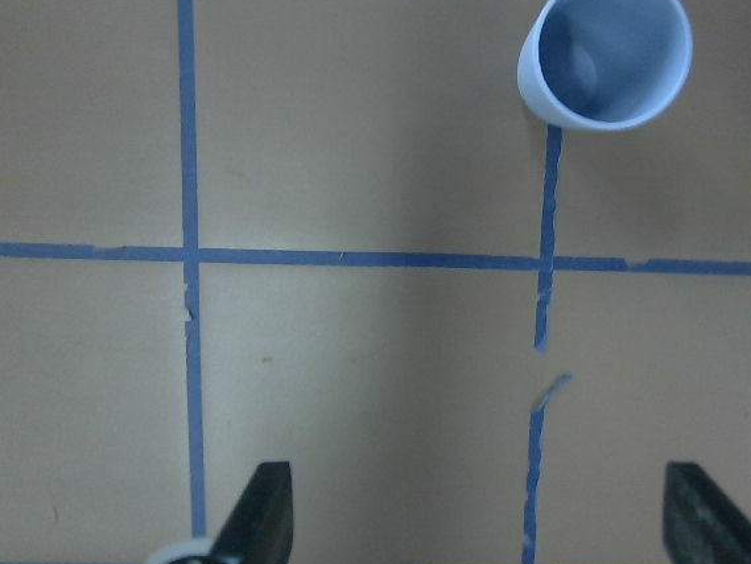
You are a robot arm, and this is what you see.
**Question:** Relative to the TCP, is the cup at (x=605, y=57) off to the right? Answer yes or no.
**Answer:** Yes

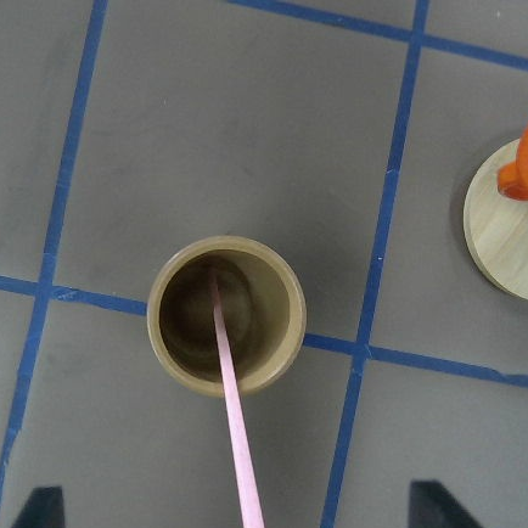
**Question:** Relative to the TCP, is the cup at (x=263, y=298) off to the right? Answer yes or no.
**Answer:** Yes

